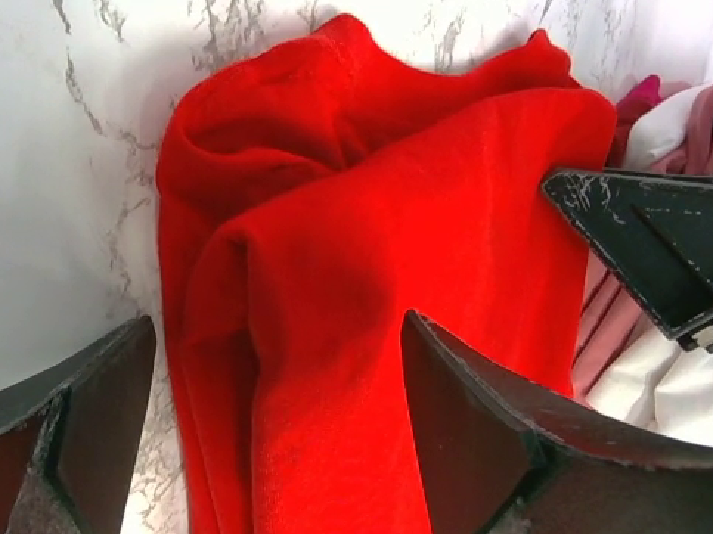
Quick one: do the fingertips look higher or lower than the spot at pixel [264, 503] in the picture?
higher
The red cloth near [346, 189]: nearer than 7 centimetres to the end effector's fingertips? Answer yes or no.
yes
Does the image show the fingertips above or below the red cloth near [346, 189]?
below
